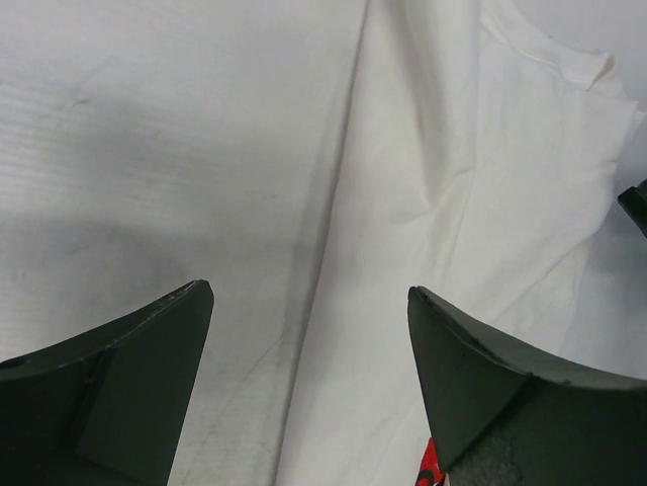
<question>how far away is the spot at (260,140) from the camera in this shot</question>
<answer>The distance from the camera to the spot at (260,140) comes out to 19 cm.</answer>
<question>Along the viewing direction, how far away is the spot at (34,131)?</question>
<answer>Along the camera's viewing axis, the spot at (34,131) is 15 cm out.</answer>
<question>What's the distance from my viewpoint to the spot at (249,251)?</question>
<answer>Along the camera's viewing axis, the spot at (249,251) is 20 cm out.</answer>
